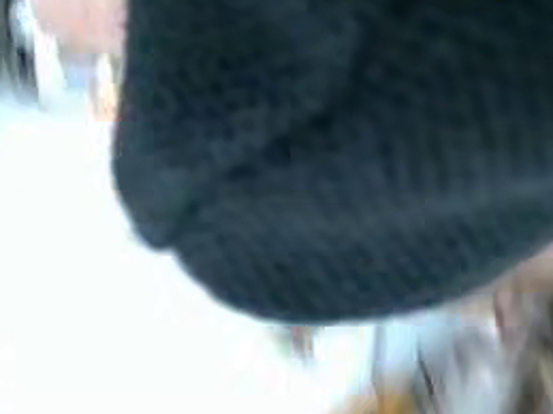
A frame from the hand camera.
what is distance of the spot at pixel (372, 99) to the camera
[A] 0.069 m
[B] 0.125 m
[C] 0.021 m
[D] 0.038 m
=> A
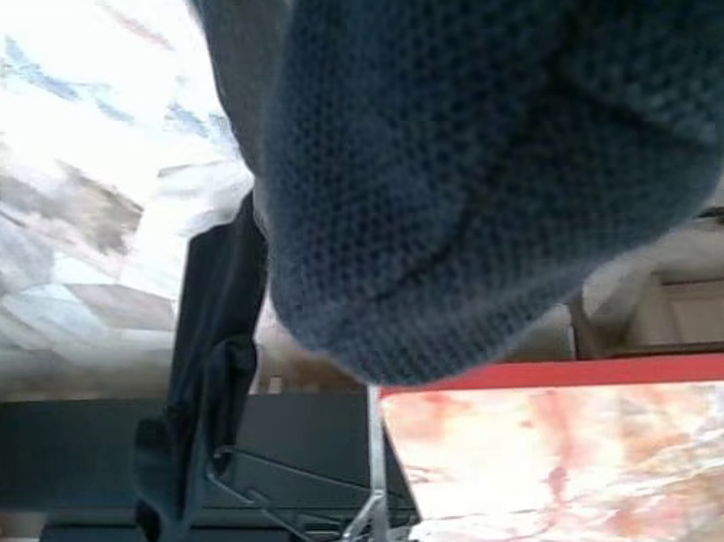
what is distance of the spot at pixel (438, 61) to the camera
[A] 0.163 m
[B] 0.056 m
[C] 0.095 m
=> B
